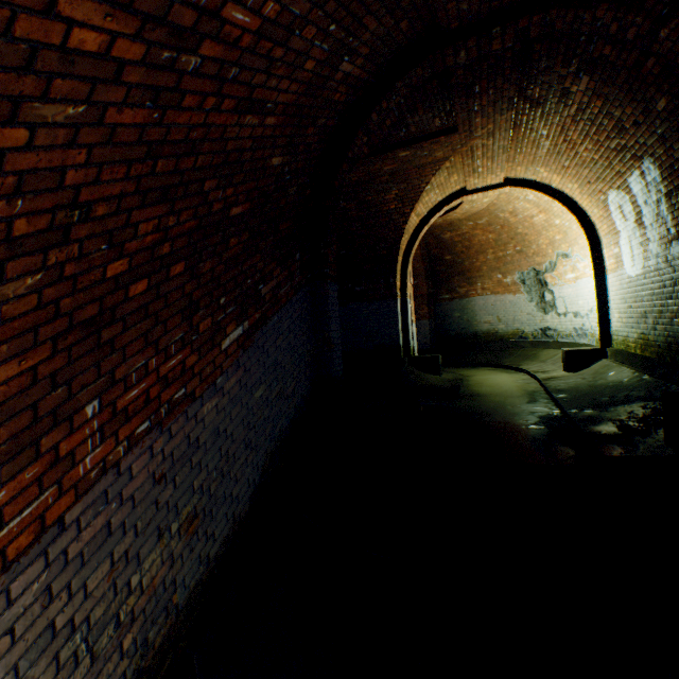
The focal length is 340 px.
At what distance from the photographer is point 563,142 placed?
19.2ft

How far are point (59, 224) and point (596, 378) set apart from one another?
803 cm

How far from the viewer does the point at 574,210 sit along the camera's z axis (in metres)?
7.52

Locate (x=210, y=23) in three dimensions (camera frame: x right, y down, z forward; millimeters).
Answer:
(-597, -1461, 1571)

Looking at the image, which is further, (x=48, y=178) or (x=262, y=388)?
(x=262, y=388)

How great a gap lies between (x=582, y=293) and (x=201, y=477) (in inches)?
381

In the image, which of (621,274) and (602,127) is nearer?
(602,127)

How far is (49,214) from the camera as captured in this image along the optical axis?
1476 millimetres

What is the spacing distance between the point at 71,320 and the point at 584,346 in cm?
1022

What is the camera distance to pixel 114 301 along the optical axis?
77.2 inches

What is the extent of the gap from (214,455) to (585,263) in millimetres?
9342

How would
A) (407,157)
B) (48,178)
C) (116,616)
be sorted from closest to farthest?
1. (48,178)
2. (116,616)
3. (407,157)

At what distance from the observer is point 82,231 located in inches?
65.1

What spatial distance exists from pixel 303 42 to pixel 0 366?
2.56 metres

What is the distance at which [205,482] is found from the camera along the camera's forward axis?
2.67 metres

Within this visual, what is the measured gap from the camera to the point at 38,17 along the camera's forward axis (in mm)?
1051

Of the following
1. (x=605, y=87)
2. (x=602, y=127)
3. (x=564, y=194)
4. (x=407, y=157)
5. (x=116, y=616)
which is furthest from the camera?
(x=564, y=194)

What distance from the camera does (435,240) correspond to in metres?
12.2

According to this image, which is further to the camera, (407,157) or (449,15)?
(407,157)

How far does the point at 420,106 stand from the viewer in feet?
16.1

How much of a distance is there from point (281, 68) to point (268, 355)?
2.39 meters

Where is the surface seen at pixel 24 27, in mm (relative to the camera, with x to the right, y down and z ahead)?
(-965, -958, 1041)

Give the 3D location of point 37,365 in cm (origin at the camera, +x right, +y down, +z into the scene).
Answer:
(-145, 13, 163)
